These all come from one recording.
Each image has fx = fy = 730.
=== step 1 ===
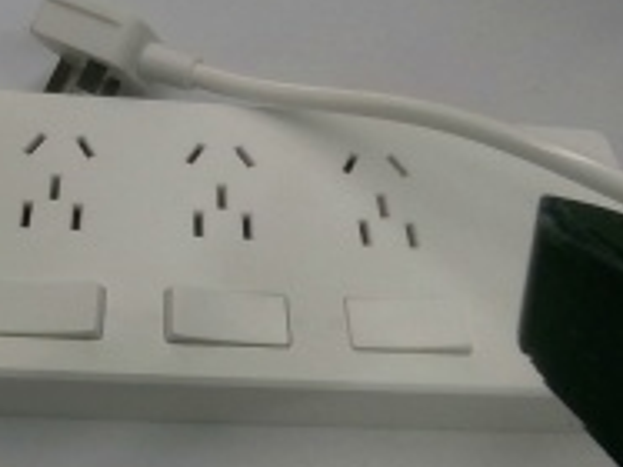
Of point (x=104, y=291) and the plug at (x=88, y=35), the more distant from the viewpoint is the plug at (x=88, y=35).
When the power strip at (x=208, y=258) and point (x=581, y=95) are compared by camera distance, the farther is point (x=581, y=95).
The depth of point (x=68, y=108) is 195mm.
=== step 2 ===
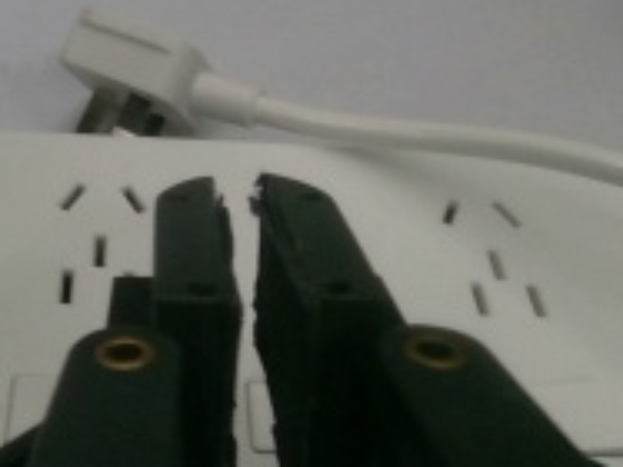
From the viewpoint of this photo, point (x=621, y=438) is 154mm away.
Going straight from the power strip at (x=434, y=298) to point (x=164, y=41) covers 87mm.
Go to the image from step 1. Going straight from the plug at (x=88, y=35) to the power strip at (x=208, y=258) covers 78mm.
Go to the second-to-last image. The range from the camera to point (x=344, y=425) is 189mm.
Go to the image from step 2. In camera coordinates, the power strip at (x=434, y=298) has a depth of 163mm.
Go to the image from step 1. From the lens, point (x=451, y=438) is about 198mm away.
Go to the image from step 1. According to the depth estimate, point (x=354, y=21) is 284mm from the camera.
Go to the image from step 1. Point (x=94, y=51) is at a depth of 201mm.
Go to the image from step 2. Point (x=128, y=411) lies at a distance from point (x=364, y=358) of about 27mm.
